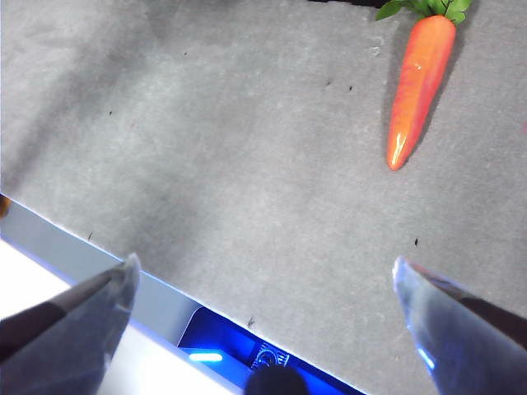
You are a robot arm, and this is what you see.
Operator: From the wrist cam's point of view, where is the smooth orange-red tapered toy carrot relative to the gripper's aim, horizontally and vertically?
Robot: Move the gripper 142 mm to the right and 86 mm up.
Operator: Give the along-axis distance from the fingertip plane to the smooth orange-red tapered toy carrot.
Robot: Estimated 237 mm.
